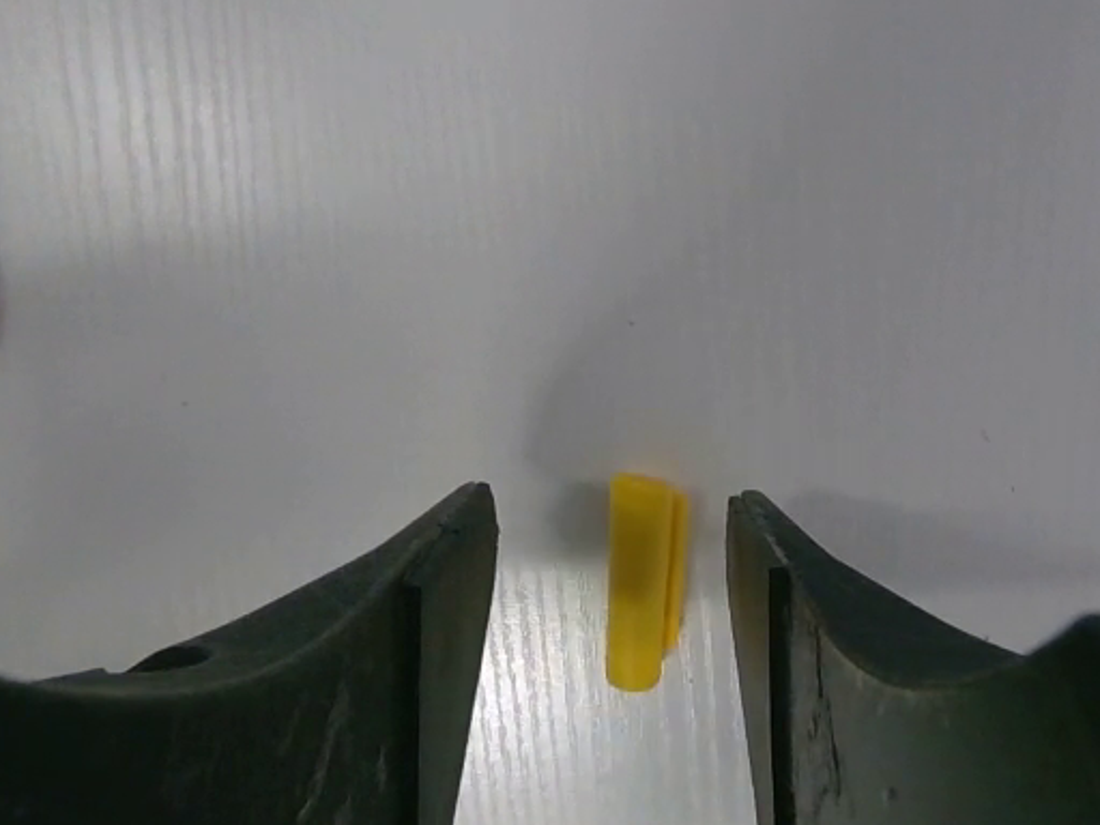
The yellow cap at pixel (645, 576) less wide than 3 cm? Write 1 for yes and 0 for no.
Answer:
1
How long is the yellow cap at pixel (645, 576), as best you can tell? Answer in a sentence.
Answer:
In real life, the yellow cap at pixel (645, 576) is about 4.2 cm long.
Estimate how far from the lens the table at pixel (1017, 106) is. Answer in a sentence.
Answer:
Looking through the camera, the table at pixel (1017, 106) is about 14.8 cm away.
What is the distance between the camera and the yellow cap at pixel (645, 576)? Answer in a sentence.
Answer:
The z-distance from the camera to the yellow cap at pixel (645, 576) is 16.0 cm.
